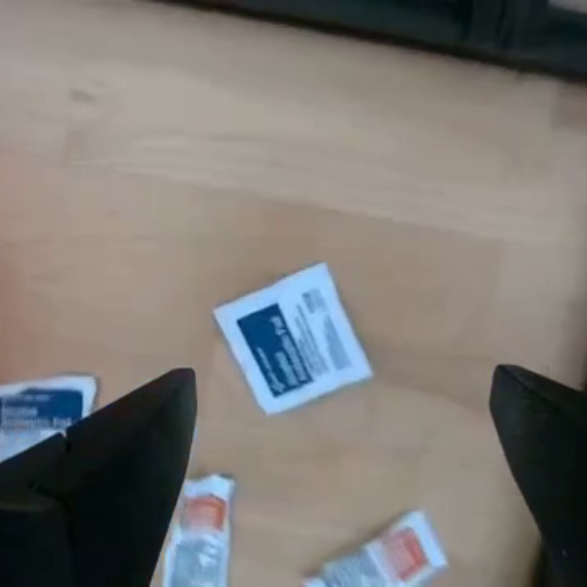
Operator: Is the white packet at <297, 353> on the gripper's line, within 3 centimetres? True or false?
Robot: false
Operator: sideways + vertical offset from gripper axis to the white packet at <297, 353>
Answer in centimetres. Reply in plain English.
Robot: Aligning the claw with the white packet at <297, 353> in the gripper's own frame takes 0.9 centimetres to the left and 4.3 centimetres down.
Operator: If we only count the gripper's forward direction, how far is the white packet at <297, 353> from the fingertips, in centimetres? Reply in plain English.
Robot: In the pointing direction, the distance still to close between the jaws and the white packet at <297, 353> is 10.0 centimetres.
